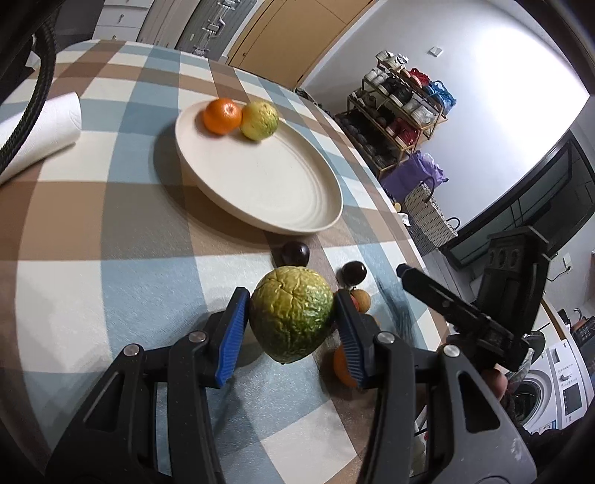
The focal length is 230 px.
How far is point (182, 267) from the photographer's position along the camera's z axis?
166 mm

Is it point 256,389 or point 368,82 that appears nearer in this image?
point 256,389

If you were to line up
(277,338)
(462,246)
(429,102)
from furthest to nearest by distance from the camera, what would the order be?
(462,246), (429,102), (277,338)

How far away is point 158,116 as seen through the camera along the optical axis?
0.23m

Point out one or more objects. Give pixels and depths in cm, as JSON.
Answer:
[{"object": "cream plate", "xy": [283, 194], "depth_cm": 29.3}, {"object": "shoe rack", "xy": [399, 108], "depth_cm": 163.7}, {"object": "wrinkled green-yellow fruit", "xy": [292, 313], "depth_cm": 10.1}, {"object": "yellow-green fruit", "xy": [259, 120], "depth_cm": 28.2}]

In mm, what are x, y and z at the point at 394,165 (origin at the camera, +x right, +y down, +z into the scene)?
(936, -642, 1868)

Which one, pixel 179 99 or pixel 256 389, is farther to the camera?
pixel 179 99

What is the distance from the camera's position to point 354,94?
1.97 m

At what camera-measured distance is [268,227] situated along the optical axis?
0.21 meters

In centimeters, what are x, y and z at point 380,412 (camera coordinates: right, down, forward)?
(2.4, 4.7, 4.4)

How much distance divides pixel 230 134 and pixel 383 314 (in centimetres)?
33.1

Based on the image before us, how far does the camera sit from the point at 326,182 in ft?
1.14

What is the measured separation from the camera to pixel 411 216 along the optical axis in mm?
1322

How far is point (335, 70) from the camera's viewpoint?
8.559 ft

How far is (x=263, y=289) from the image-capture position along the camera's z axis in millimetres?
112

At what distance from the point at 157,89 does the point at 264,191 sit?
25.7 cm

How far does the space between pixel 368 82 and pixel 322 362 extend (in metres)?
2.40

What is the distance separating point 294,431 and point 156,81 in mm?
500
